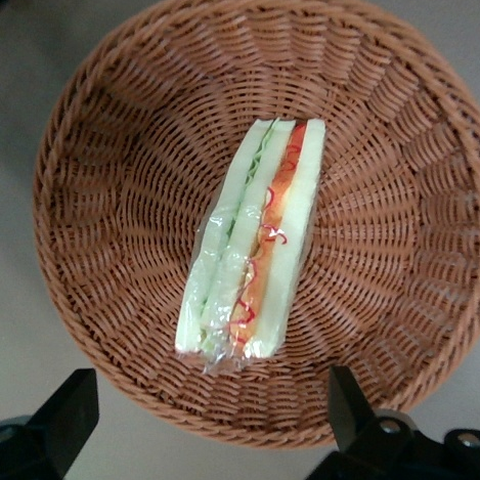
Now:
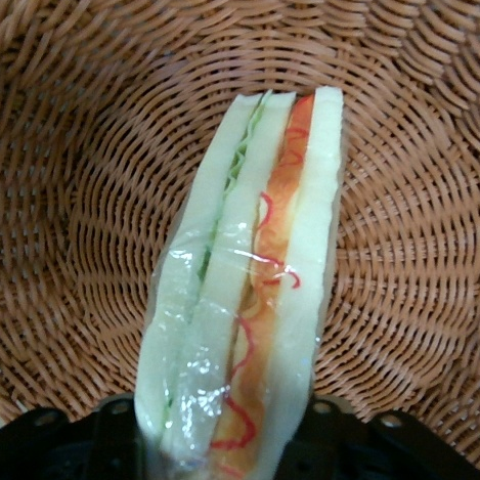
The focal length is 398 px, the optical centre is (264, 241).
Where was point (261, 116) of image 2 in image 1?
[271, 136]
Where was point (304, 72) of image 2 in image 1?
[304, 103]
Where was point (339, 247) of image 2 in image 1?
[315, 225]
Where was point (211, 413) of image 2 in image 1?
[229, 307]
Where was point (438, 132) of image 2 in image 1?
[390, 154]
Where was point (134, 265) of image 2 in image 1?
[167, 224]
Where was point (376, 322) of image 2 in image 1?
[335, 280]
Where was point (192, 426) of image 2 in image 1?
[221, 310]
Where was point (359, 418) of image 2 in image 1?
on the gripper
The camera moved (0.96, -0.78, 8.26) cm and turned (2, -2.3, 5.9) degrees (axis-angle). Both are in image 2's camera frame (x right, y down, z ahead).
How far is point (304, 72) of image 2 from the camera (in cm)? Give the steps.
Match in image 1: (304, 103)
Lens distortion: small
With the camera's turn undone = (304, 103) rotated by (-2, 2.3, -5.9) degrees = (306, 114)
Shift in y = 114 − 72 = 42 px
Pixels from centre = 114 − 241 = -127 px
Depth = (focal length × move down − pixels from centre × move ahead) ÷ shift = (398 × (-0.78) − (-127) × 8.26) ÷ 42 = (-310.44 − (-1049.02)) ÷ 42 = 738.58 ÷ 42 = 17.6 cm
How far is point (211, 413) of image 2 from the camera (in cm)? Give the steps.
Match in image 1: (229, 307)
Lens distortion: small
With the camera's turn undone = (229, 307) rotated by (-2, 2.3, -5.9) degrees = (253, 324)
Shift in y = 324 − 413 = -89 px
Pixels from centre = 324 − 241 = 83 px
Depth = (focal length × move down − pixels from centre × move ahead) ÷ shift = (398 × (-0.78) − 83 × 8.26) ÷ (-89) = (-310.44 − 685.58) ÷ (-89) = -996.02 ÷ (-89) = 11.2 cm
